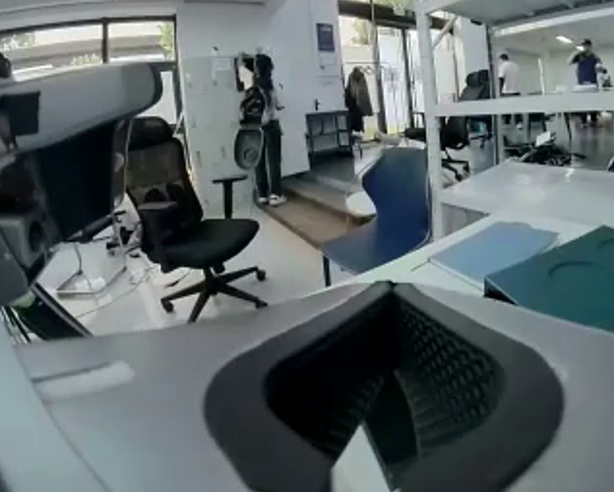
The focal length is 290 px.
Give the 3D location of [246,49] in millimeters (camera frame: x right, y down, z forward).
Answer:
(-937, -2465, 3330)

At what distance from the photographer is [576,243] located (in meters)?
0.31

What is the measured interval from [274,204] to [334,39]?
8.705ft

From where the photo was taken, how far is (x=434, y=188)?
3.604ft

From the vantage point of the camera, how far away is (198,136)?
332.5 cm

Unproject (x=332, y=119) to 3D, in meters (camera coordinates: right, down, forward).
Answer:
(0.318, -1.873, 4.114)

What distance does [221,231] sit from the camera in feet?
6.03

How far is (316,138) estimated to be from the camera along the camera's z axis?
161.95 inches

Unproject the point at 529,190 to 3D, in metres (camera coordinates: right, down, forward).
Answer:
(0.823, -0.156, 0.880)

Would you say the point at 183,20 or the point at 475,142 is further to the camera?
the point at 475,142

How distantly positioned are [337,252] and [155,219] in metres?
0.95

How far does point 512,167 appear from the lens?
115.7 centimetres

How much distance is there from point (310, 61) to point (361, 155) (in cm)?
163.6

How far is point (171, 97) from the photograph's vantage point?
3570 mm

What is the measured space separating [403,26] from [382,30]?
1.851 feet

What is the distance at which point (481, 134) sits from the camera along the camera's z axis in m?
3.34

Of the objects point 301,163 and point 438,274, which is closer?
point 438,274

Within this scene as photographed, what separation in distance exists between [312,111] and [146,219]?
3.14 metres

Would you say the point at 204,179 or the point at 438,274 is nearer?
the point at 438,274

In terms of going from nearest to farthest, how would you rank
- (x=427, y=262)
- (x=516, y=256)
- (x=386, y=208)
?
(x=516, y=256), (x=427, y=262), (x=386, y=208)

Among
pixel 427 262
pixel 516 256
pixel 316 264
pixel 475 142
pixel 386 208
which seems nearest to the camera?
pixel 516 256

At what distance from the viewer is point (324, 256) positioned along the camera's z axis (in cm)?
147.7

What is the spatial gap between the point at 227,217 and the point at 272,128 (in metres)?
1.86
